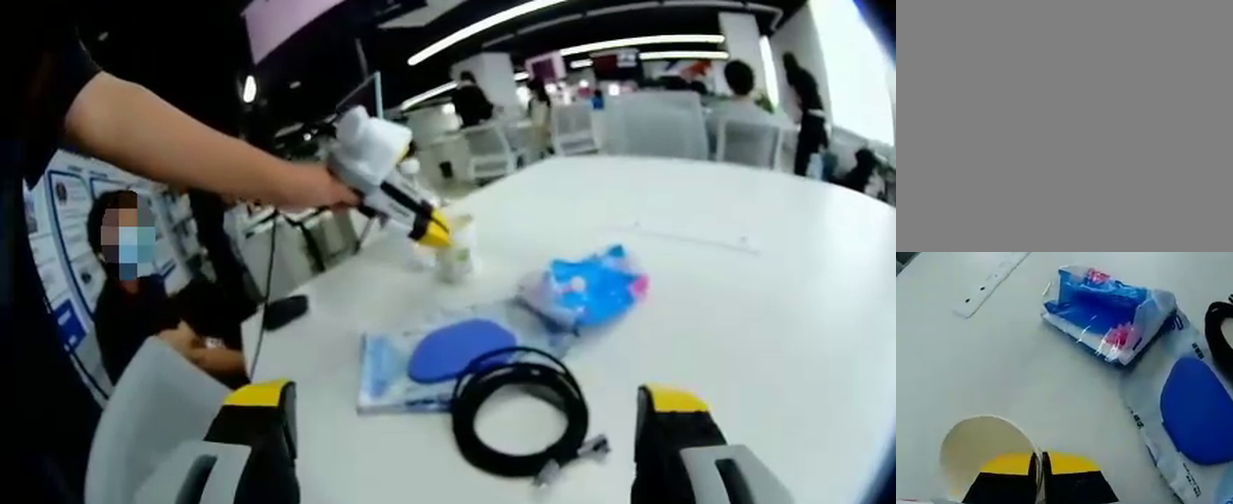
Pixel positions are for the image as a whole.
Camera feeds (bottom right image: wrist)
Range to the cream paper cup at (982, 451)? Roughly 11.8 cm
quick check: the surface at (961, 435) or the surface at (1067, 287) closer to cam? The surface at (961, 435)
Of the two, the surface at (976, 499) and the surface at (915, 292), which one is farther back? The surface at (915, 292)
